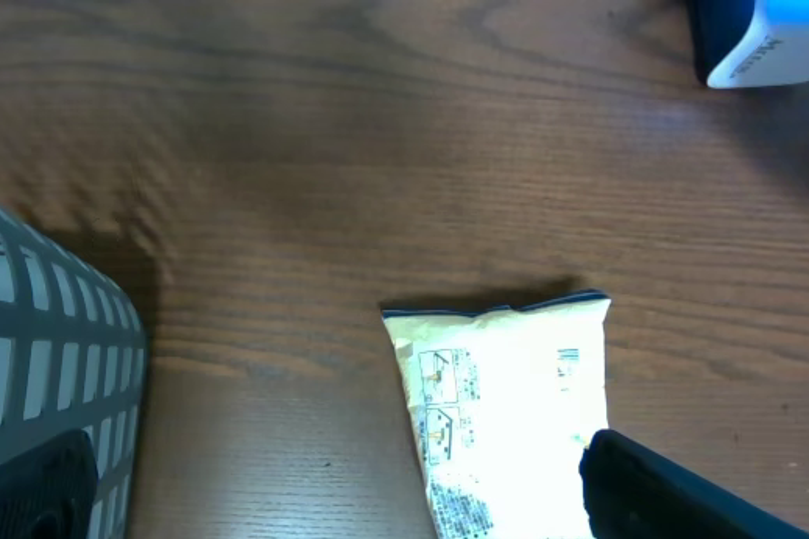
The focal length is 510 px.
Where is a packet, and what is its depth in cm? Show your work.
Position in the image: (502, 366)
Endpoints: (412, 425), (607, 425)
Apparent span = 607 - 412 = 195 px
Physical span ~ 11.4 cm
Distance = focal length * physical span / apparent span = 510 * 11.4 / 195 = 29.8 cm
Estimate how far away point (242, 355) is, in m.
0.327
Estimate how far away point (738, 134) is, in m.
0.351
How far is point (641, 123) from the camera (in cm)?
35.2
